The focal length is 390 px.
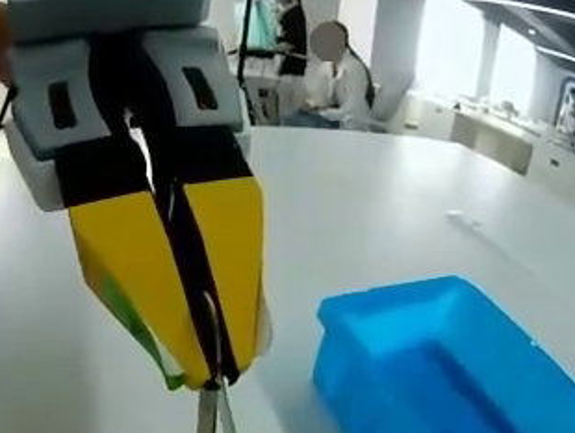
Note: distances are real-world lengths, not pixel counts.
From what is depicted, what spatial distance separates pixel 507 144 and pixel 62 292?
3.130m

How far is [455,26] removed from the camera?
13.769 feet

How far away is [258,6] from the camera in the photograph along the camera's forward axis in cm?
183.2

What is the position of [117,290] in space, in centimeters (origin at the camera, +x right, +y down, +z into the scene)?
(-3.8, 1.6, 8.1)

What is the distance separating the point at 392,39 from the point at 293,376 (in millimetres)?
4267

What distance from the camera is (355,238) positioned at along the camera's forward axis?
0.399 metres

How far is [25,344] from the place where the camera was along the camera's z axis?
191 millimetres

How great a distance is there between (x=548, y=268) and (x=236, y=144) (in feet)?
1.593

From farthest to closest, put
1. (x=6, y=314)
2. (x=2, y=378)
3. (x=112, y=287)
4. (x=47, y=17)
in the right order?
(x=6, y=314), (x=2, y=378), (x=47, y=17), (x=112, y=287)

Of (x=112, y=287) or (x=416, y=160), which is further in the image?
(x=416, y=160)

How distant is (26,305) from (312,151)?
559 mm

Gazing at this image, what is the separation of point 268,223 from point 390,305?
0.197 meters

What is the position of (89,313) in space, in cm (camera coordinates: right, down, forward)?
(-13.1, 6.2, 23.1)

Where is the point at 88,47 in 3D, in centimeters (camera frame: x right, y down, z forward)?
(-6.8, -6.4, 11.9)

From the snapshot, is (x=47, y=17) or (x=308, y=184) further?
(x=308, y=184)

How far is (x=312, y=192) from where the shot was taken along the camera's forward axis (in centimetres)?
50.2

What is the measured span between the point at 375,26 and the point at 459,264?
3.936 m

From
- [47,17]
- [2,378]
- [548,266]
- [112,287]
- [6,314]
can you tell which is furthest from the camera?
[548,266]

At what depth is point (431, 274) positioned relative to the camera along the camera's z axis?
358 mm

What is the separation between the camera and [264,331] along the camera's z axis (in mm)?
86

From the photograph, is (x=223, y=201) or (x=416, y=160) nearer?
(x=223, y=201)

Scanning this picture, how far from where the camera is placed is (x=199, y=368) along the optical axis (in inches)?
2.98

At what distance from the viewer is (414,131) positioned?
3.441 metres
